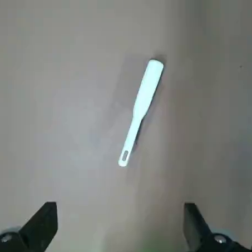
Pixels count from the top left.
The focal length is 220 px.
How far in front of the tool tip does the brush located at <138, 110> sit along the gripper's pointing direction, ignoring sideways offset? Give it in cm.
40.5

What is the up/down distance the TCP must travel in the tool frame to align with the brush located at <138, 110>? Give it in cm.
up 6.5

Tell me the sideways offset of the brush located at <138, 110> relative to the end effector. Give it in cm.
right 1.5

